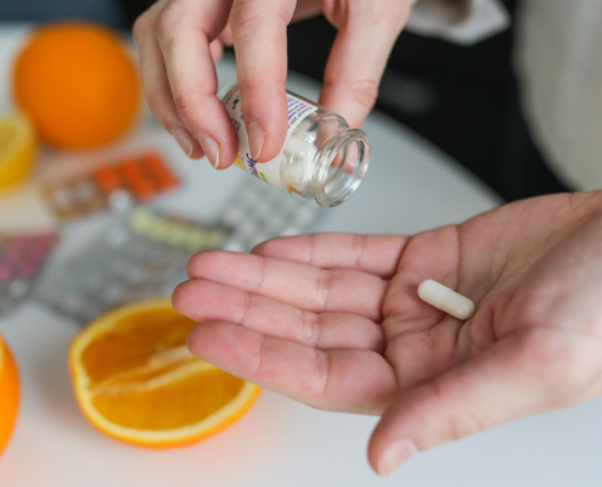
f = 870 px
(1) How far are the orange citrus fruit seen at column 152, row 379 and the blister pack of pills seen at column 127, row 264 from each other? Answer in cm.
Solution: 9.3 centimetres.
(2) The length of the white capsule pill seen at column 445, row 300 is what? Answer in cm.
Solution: 2.1 centimetres.
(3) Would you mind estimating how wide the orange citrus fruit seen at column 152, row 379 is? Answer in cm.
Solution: 6.8 centimetres.
